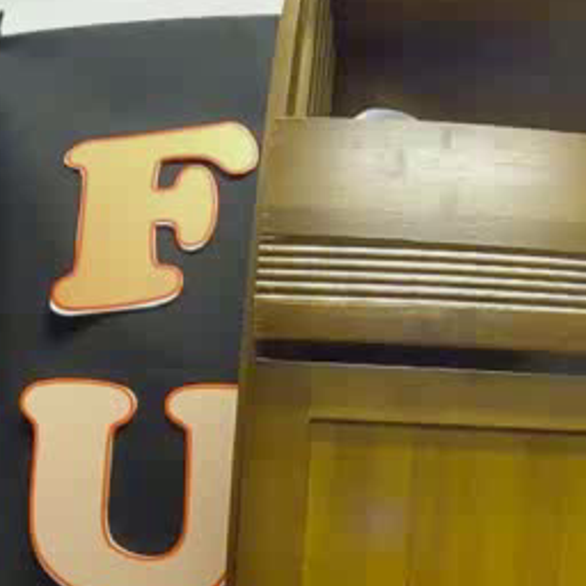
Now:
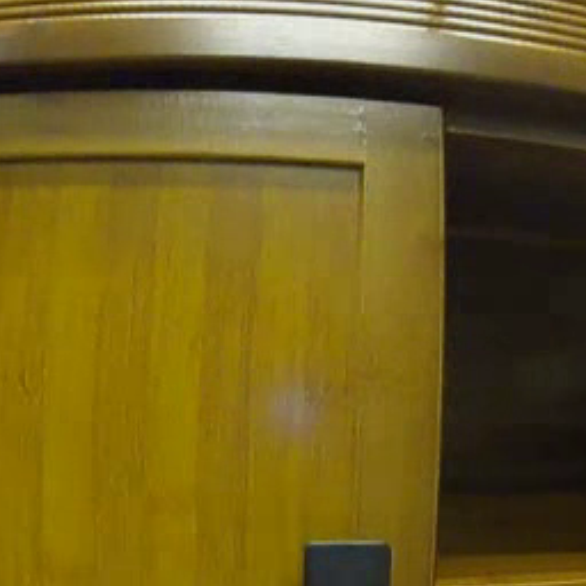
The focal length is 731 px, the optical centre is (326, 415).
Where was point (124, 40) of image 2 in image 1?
[533, 331]
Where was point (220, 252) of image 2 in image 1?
out of view
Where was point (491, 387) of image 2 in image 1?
out of view
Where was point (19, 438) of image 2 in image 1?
out of view
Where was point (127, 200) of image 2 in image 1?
[542, 463]
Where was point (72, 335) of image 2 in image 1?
[502, 565]
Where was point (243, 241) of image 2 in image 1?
out of view
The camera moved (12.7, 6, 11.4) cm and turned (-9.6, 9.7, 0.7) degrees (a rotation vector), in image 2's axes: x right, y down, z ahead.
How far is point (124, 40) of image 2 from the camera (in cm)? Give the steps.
In image 1: (533, 331)
Lens distortion: too large to triangulate
Depth by eye ≈ 24.6 cm
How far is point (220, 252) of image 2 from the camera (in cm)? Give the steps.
In image 1: out of view, so can't triangulate
Depth by eye ≈ 27.6 cm
